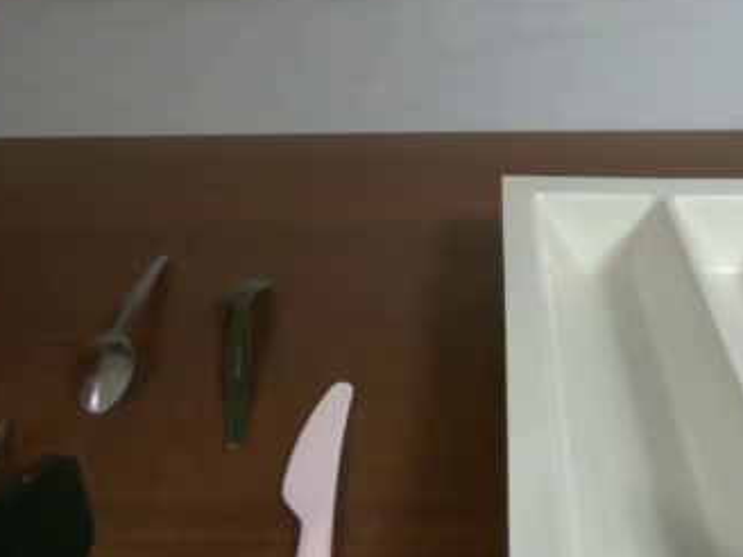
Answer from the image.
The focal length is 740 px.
Prompt: Give the straight-line distance between the shiny metal spoon located at column 105, row 386 and the tool tip. Answer in a sentence.
Response: The gap from the gripper tips to the shiny metal spoon located at column 105, row 386 is around 305 millimetres.

Prompt: Give the straight-line distance between the pink knife and the tool tip. Answer in a sentence.
Response: The gap from the gripper tips to the pink knife is around 228 millimetres.

